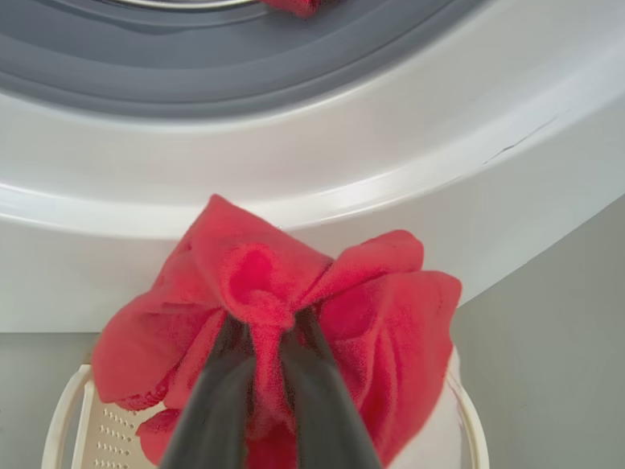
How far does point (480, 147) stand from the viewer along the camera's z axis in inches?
8.53

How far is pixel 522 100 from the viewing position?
7.78 inches

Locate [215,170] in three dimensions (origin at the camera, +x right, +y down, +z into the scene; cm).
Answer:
(-5.5, -3.6, 21.9)

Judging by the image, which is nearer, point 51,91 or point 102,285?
point 51,91

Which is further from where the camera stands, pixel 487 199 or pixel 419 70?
pixel 487 199

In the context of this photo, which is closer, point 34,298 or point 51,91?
point 51,91

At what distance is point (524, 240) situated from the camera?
0.963 feet

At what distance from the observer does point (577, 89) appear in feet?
0.624

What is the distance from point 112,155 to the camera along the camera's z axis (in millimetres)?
199

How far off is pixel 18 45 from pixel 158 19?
0.221 feet

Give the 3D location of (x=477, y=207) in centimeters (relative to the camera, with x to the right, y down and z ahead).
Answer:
(10.0, -1.6, 24.9)

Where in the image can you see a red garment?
[252, 276]

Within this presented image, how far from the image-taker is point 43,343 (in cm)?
38.0

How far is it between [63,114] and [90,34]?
0.046m

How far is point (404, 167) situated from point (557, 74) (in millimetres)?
81

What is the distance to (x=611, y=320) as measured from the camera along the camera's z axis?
0.615m

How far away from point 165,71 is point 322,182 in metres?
0.106

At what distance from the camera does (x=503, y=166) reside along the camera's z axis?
0.714 feet
